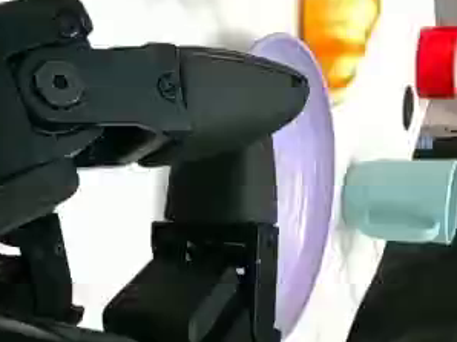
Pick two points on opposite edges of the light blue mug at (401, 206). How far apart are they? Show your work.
Physical size ≈ 7.6 cm
Edges: (401, 161), (401, 241)
Size in the image = 241 - 161 = 80 px
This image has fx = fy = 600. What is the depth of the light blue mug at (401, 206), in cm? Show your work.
Distance from the camera = focal length × physical size / size in the image = 600 × 7.6 / 80 = 57.0 cm
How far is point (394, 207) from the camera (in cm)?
53.7
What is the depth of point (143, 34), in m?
0.285
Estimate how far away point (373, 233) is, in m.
0.552
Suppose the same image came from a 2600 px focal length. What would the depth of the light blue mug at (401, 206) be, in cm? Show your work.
Distance from the camera = focal length × physical size / size in the image = 2600 × 7.6 / 80 = 247.0 cm
